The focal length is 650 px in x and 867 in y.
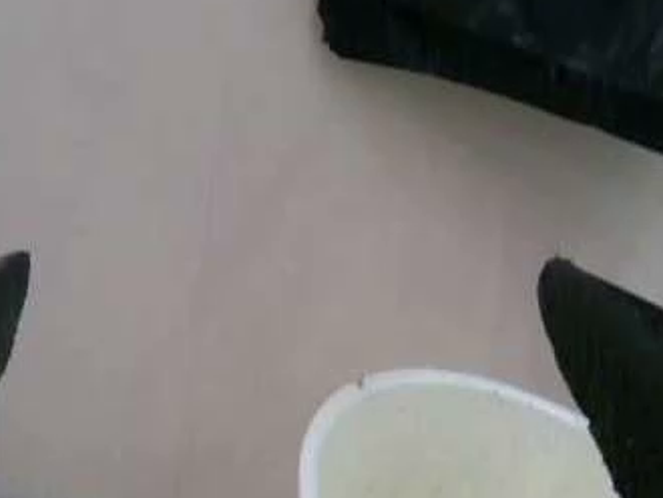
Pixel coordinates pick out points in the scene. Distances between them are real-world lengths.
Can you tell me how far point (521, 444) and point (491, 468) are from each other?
0.024 m

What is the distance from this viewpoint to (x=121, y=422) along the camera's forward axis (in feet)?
1.862

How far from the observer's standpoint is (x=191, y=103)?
50.4 cm

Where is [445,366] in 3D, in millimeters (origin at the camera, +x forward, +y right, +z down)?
(600, 100, 80)

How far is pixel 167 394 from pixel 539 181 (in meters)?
0.343

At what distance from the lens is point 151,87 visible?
1.628 feet

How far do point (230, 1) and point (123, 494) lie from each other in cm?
35.0

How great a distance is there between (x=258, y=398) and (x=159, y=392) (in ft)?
0.290

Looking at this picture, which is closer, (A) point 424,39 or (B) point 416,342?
(A) point 424,39

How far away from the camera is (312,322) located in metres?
0.569

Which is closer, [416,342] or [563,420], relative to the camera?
[563,420]

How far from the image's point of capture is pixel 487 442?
0.478 meters

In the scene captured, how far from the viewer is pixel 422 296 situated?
579mm

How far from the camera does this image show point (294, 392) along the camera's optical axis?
1.920 feet

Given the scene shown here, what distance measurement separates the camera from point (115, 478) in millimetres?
582

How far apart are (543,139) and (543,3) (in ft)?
0.337

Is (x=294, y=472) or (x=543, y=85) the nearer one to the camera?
(x=543, y=85)

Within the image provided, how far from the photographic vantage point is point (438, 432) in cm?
47.2

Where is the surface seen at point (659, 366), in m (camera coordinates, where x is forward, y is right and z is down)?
(0.104, 0.048, 0.013)

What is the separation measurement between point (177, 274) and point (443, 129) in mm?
233

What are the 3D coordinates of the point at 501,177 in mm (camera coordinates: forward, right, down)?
(561, 137, -43)
